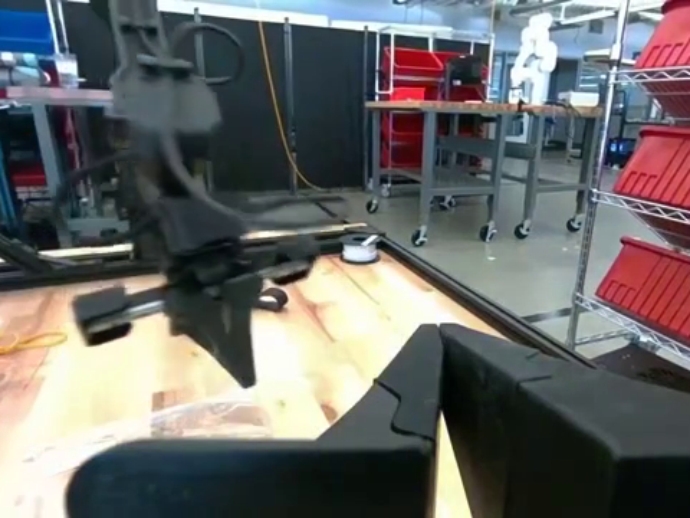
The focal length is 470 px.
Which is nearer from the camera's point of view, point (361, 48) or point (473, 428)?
point (473, 428)

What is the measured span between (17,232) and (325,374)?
249.2 cm

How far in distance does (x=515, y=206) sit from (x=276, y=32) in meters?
2.67

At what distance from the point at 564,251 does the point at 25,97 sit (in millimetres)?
3204

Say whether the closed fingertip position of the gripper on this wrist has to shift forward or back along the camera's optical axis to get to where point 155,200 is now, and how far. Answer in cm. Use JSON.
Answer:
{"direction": "forward", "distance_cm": 24.6}

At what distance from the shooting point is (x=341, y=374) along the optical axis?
445 millimetres

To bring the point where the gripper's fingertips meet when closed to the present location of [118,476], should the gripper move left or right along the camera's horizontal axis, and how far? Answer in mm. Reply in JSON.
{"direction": "left", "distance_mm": 39}

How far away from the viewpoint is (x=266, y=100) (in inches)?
174.50

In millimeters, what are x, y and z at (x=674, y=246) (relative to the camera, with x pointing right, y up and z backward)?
(965, 36, -1266)

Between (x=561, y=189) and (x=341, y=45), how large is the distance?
2456 mm

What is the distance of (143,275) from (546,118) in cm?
339.7

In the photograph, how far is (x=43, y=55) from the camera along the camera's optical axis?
2.96 m

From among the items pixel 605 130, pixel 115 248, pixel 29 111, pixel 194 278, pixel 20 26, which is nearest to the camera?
pixel 194 278

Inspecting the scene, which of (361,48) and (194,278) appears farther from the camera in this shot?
(361,48)

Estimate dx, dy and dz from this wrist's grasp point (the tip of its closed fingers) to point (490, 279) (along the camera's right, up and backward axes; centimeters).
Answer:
(82.7, -10.2, -252.3)

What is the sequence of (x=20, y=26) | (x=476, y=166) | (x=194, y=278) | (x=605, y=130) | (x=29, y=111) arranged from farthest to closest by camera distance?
(x=476, y=166)
(x=20, y=26)
(x=29, y=111)
(x=605, y=130)
(x=194, y=278)

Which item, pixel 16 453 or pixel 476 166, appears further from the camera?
pixel 476 166

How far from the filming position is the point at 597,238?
3.34m

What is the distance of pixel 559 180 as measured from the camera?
3819 mm

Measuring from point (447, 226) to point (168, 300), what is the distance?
3523 mm

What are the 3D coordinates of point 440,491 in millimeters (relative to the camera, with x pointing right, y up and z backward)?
(64, -155, -305)

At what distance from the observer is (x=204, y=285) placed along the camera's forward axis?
0.36 meters

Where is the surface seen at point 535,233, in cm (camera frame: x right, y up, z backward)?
(149.8, 19.7, -352.7)

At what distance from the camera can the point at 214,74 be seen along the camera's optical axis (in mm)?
4184

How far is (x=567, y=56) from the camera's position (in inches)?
143.01

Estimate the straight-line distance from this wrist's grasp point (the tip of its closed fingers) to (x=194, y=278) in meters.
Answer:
0.28

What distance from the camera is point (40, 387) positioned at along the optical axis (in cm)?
43.9
